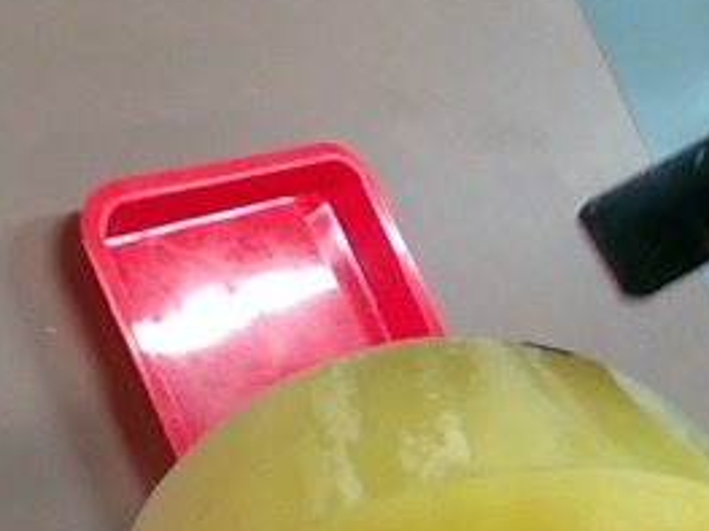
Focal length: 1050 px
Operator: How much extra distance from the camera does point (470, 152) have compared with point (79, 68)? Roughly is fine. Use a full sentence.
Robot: In this image, point (470, 152) is behind point (79, 68) by roughly 316 mm.
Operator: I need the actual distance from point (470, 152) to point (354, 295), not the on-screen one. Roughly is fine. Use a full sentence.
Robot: The distance from point (470, 152) to point (354, 295) is 256 mm.
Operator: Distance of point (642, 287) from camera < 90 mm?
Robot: no
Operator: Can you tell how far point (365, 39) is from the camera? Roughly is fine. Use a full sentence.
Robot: The scene depth at point (365, 39) is 876 mm.
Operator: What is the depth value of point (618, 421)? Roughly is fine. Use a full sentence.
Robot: From where the picture was taken, point (618, 421) is about 129 mm away.
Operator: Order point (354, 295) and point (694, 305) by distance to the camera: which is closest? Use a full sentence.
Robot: Of point (354, 295) and point (694, 305), the one in front from the camera's view is point (354, 295).
